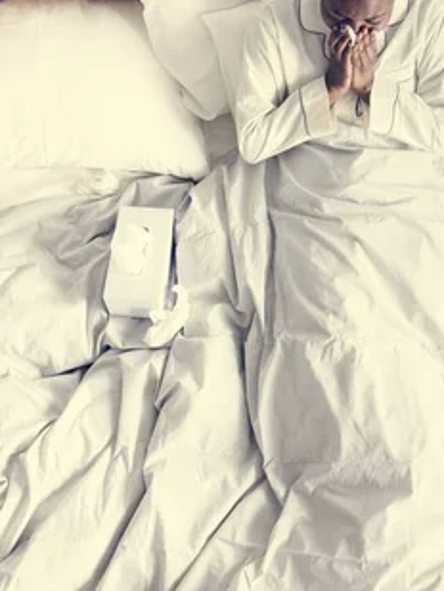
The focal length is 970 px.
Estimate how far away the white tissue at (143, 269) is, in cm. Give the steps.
Edge pixels: (143, 207), (133, 318)
Actual size ≈ 18.1 cm
Size in the image = √((143 - 133)² + (318 - 207)²) = 111 px
Distance = focal length × actual size / size in the image = 970 × 18.1 / 111 = 158.2 cm
